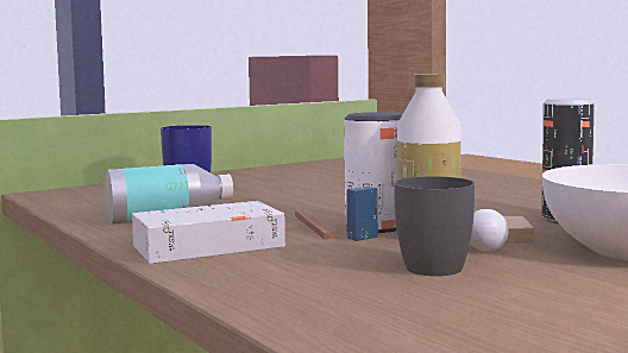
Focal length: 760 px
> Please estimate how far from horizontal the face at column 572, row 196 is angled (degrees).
85 deg
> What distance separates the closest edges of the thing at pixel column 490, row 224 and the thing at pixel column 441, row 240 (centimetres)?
2.8 centimetres
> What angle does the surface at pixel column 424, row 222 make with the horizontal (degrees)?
86 deg
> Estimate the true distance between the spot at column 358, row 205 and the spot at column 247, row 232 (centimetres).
11.3 centimetres
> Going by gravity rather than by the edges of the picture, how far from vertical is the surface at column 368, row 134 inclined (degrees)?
0 deg
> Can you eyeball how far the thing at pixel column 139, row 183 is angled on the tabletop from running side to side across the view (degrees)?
22 deg
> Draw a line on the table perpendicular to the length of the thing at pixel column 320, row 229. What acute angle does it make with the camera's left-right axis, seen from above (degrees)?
15 deg
